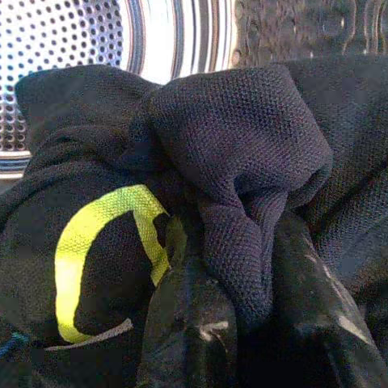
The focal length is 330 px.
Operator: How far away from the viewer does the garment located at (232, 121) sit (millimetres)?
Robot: approx. 66 millimetres
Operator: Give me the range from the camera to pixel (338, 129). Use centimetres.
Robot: approx. 7.6 centimetres
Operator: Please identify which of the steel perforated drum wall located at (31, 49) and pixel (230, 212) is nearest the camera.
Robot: pixel (230, 212)
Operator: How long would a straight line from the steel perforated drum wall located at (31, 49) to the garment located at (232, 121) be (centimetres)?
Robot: approx. 46.5 centimetres
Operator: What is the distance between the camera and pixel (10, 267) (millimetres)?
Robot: approx. 101 millimetres
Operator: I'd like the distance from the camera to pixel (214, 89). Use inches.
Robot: approx. 2.6 inches
